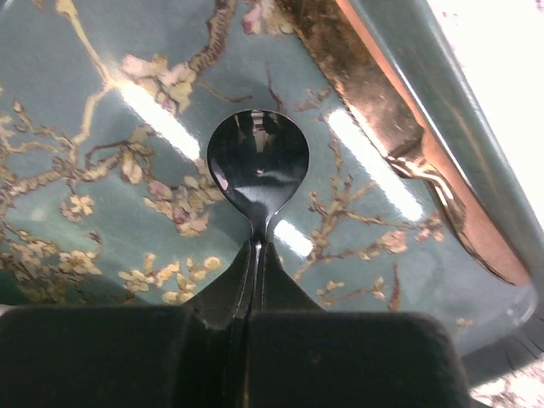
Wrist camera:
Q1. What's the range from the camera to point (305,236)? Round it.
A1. 15 centimeters

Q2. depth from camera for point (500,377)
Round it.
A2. 21 centimeters

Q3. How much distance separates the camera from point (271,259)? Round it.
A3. 12 centimeters

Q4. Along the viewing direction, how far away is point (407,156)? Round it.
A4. 13 centimeters

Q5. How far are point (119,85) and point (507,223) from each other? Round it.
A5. 17 centimeters

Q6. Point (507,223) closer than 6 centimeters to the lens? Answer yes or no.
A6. No

